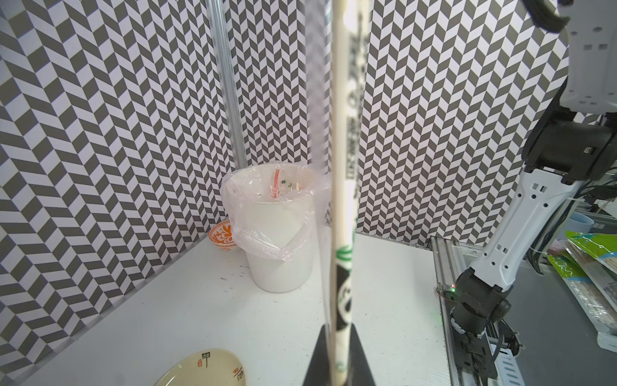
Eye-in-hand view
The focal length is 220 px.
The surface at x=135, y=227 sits 19.3in from the camera.
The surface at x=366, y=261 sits 24.4in from the camera.
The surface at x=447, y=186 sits 24.7in from the camera.
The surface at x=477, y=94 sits 20.3in from the camera.
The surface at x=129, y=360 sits 15.5in from the camera.
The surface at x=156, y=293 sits 19.5in from the camera.
